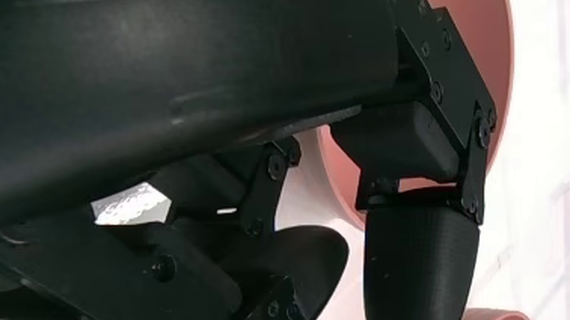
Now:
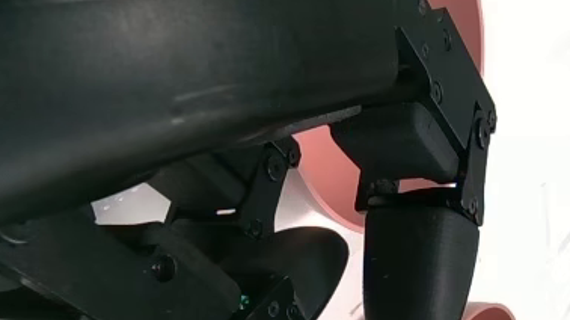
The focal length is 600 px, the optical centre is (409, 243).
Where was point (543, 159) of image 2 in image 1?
[566, 166]
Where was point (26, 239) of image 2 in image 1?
on the gripper
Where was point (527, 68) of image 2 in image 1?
[553, 76]
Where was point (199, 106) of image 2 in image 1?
on the gripper
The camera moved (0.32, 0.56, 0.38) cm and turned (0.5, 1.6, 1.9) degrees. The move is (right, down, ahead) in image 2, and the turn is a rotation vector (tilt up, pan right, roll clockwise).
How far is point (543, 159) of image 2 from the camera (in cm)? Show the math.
Same point in image 1: (566, 166)
Lens distortion: small
Corrected for the turn = (566, 166) rotated by (-0.5, -1.6, -1.9) degrees = (546, 167)
Disparity in y = 167 - 159 = 8 px, too small to triangulate
Estimated depth ≈ 48.9 cm
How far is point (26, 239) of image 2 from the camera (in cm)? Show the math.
Same point in image 1: it moves with the camera, so can't triangulate
Estimated depth ≈ 6.5 cm
